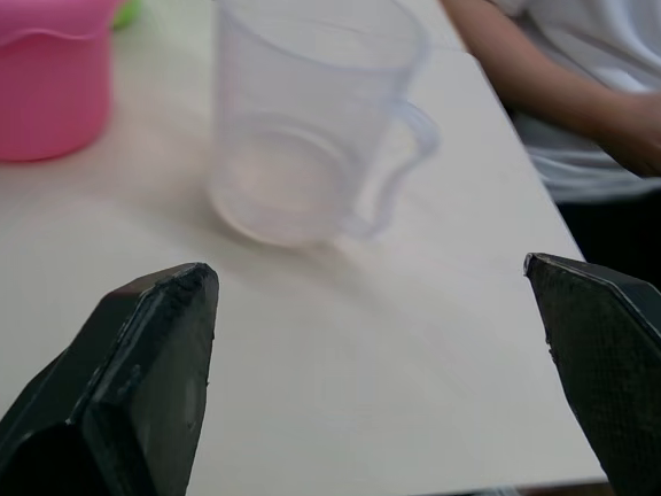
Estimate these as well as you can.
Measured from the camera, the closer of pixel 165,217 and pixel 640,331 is pixel 640,331.
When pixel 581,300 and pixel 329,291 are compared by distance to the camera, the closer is pixel 581,300.
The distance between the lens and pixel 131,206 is 21.3 centimeters.
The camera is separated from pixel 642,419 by 6.5 centimeters.
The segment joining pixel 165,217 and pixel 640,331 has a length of 19.6 centimeters.
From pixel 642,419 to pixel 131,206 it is 20.8 centimeters.
